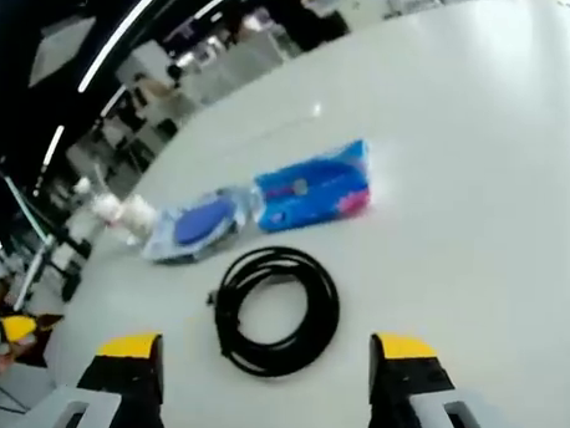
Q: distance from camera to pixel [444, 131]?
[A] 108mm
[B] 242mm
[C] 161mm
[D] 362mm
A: B
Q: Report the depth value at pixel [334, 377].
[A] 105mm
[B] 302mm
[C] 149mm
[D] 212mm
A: C
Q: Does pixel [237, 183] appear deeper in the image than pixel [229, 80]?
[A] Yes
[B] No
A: B
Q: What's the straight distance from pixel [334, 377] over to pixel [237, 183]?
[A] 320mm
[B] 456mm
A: A
